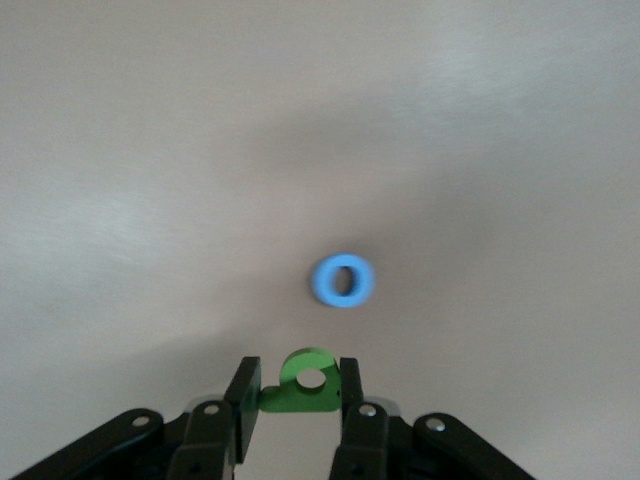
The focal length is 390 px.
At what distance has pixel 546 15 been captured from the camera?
0.225 metres

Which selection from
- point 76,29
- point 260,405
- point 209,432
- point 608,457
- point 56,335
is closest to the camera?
point 209,432

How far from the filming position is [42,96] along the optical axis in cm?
19.5

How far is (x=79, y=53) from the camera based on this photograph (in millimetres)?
194

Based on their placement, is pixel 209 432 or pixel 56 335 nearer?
pixel 209 432

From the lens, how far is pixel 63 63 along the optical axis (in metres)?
0.194

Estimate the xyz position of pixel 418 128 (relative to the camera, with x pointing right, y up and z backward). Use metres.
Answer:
(0.055, 0.067, -0.224)

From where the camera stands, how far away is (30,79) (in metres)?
0.193

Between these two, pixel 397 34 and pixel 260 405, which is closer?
pixel 260 405

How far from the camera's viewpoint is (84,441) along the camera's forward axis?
0.099 meters

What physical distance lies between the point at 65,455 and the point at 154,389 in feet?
0.459

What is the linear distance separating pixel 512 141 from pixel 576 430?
0.685ft

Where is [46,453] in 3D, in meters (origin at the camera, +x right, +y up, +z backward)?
(-0.159, -0.121, -0.222)

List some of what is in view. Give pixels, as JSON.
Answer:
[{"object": "blue ring", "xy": [342, 282]}]

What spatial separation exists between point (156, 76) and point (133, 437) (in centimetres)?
17.4

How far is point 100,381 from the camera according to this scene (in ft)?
0.722

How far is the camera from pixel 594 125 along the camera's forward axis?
0.786 feet

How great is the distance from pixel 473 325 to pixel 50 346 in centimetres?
25.1
